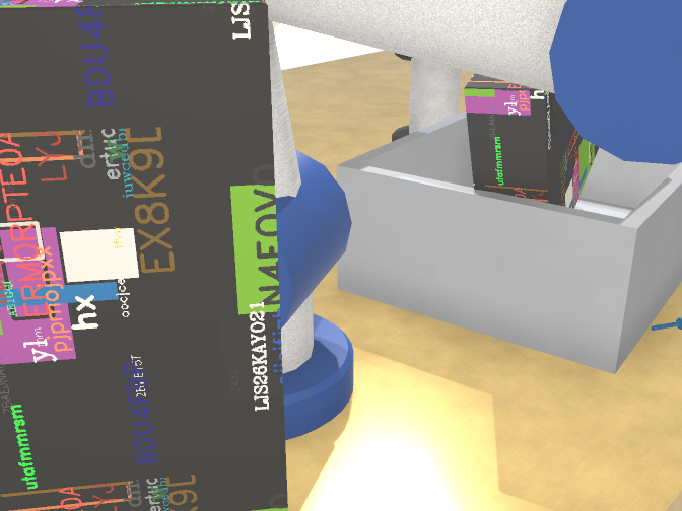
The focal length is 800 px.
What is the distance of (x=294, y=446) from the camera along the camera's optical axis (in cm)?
53.0

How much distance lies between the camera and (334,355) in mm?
569

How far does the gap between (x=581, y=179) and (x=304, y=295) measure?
13.08 inches

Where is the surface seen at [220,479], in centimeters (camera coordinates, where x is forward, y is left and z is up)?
(39.1, 5.9, -10.9)

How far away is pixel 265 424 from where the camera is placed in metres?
0.382

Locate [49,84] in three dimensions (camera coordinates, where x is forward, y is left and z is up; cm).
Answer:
(30.6, 11.1, 6.5)

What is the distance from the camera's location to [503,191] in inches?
24.68

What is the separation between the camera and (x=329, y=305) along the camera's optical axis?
0.715 metres

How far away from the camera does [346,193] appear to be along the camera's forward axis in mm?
701

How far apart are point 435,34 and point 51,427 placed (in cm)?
27.3

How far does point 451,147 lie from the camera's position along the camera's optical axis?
841mm

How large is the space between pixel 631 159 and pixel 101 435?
29.0cm

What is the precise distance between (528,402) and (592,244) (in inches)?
4.88

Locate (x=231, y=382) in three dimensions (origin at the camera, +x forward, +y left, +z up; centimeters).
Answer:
(37.0, 5.0, -5.9)

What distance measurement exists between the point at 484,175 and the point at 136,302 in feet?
1.161

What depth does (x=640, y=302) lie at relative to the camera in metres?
0.626

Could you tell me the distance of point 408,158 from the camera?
2.530ft
